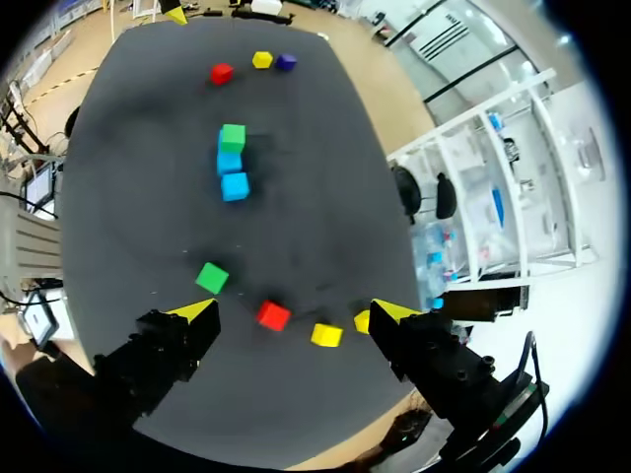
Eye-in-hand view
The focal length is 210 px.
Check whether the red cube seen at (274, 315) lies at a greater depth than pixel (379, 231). no
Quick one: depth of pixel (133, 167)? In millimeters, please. The camera is separated from pixel (133, 167) by 225 millimeters.
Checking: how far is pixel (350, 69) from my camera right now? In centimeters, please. Pixel (350, 69) is at a depth of 173.3 centimeters.
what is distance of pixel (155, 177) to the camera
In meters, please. The z-distance from the camera to pixel (155, 177) is 0.240 meters.
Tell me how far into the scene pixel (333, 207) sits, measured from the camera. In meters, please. The z-distance from the camera to pixel (333, 207) is 0.362 meters.
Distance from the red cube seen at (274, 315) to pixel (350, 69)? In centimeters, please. The actual distance between pixel (350, 69) and the red cube seen at (274, 315) is close to 244.5 centimeters.
